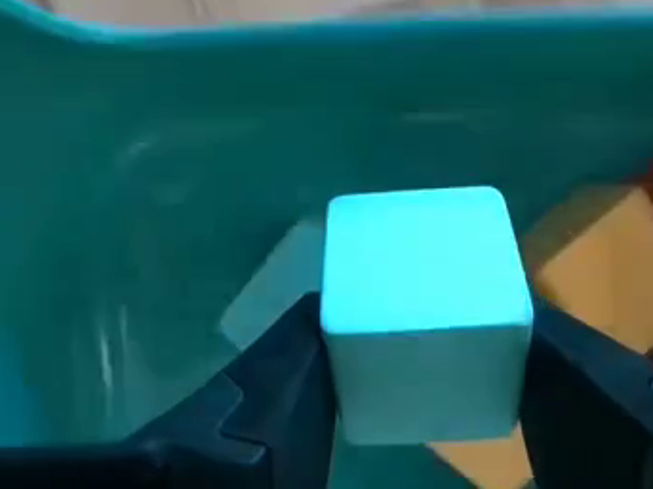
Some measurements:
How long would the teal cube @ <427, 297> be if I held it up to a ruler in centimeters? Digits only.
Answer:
4.1
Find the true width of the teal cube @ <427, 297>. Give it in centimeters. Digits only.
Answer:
2.9
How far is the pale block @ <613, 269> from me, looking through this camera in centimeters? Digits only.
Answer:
13.9
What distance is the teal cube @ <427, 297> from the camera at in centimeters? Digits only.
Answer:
8.7
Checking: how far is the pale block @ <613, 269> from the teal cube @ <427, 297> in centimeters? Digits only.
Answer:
6.9
